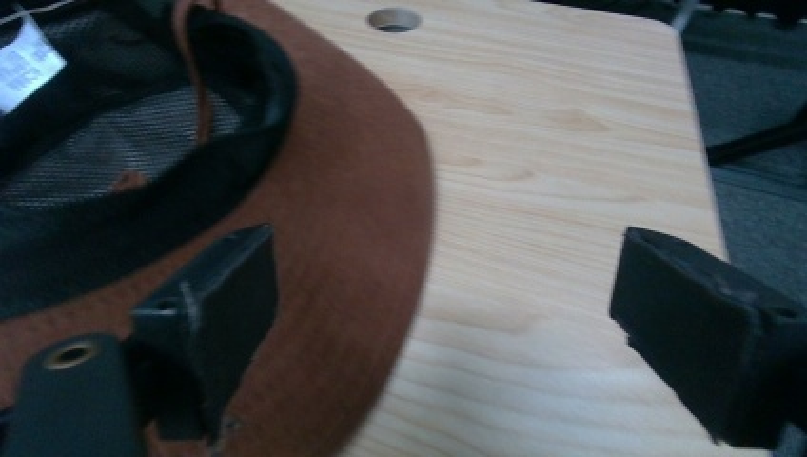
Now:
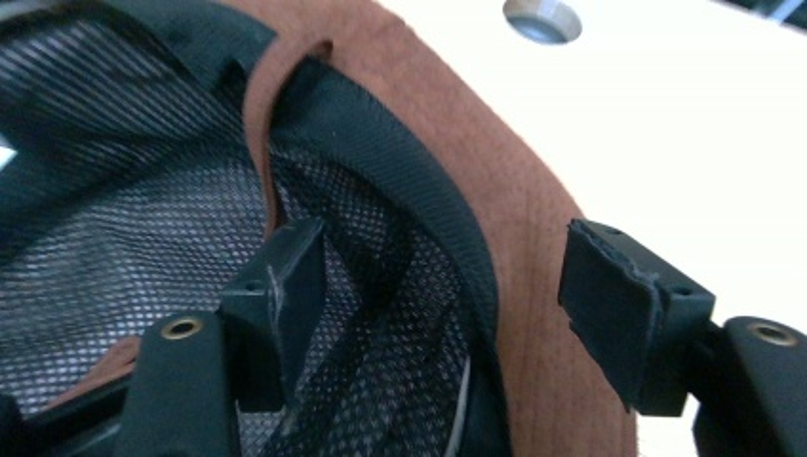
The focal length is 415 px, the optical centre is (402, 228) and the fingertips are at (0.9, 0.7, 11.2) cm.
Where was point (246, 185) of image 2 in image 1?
[192, 97]
